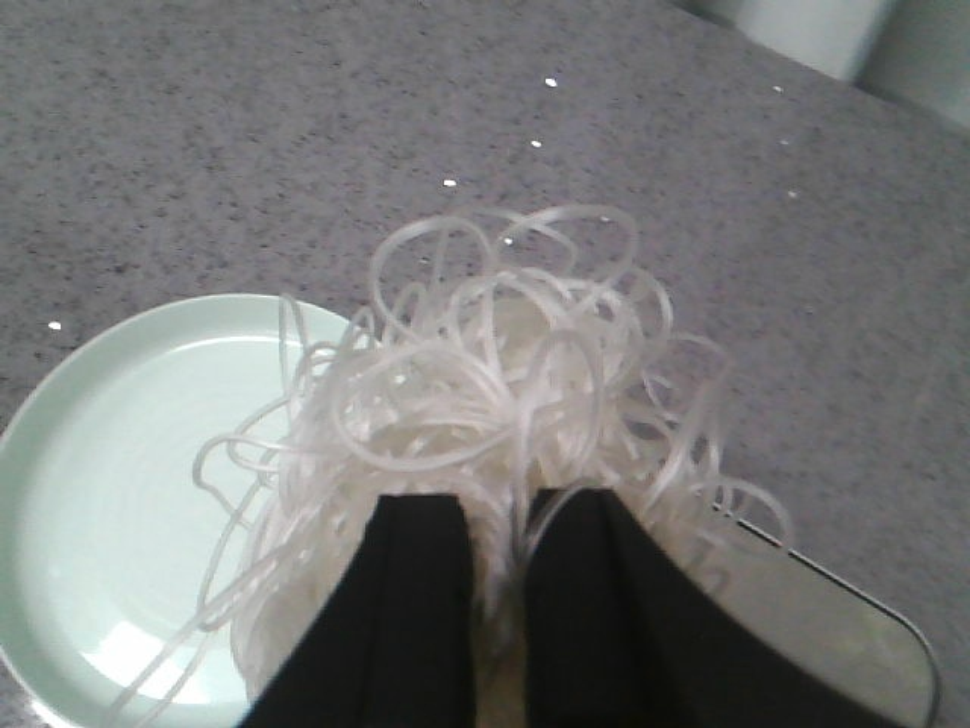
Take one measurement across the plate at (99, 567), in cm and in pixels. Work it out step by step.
Actual size ≈ 16.1 cm
Edges: (31, 692), (186, 300)
Size in the image = √((186 − 31)² + (692 − 300)²) = 422 px
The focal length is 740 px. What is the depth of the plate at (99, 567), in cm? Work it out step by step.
Distance from the camera = focal length × actual size ÷ size in the image = 740 × 16.1 ÷ 422 = 28.2 cm
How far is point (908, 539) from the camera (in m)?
0.321
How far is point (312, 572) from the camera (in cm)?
13.2
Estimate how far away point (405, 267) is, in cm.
37.6
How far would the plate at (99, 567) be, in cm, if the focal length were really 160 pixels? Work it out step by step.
Distance from the camera = focal length × actual size ÷ size in the image = 160 × 16.1 ÷ 422 = 6.1 cm
